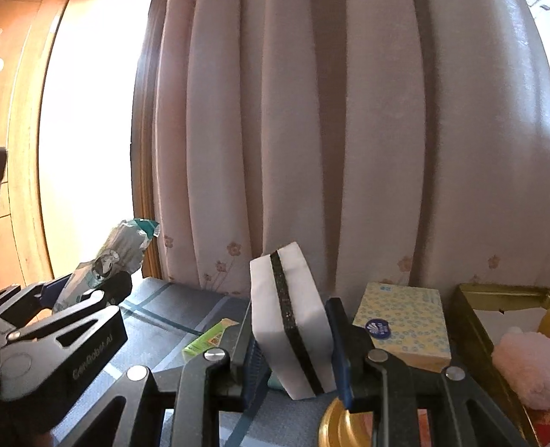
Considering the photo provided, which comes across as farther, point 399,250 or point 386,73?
point 399,250

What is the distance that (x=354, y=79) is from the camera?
233 millimetres

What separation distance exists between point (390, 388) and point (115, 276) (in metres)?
0.165

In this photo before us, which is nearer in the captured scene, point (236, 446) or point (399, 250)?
point (236, 446)

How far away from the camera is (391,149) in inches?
9.42

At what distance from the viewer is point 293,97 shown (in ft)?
0.814

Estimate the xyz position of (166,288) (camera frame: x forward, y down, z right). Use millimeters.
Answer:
(370, 98, -169)

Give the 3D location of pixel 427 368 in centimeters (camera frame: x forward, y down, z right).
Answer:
(15.5, 11.2, 11.8)

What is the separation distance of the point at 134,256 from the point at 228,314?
0.185 m

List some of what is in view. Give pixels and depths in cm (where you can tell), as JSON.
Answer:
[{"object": "pleated curtain", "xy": [375, 136], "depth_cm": 24.1}, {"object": "yellow tissue pack", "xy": [405, 323], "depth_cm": 19.8}, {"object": "green packet", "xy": [209, 336], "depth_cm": 23.2}, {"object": "round gold lid", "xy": [341, 442], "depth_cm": 10.3}, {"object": "pink plush toy", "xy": [533, 366]}, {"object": "gold box", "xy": [499, 291], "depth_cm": 24.9}]

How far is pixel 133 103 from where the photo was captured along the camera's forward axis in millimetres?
404

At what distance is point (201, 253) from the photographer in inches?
13.87

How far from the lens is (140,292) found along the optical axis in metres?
0.354

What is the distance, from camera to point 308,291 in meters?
0.093

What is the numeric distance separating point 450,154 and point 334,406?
26.2cm

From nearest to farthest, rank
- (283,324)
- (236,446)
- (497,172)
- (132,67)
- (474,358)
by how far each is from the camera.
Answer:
(283,324) → (236,446) → (474,358) → (497,172) → (132,67)

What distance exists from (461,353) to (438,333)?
0.080 metres

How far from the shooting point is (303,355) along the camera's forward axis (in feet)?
0.271
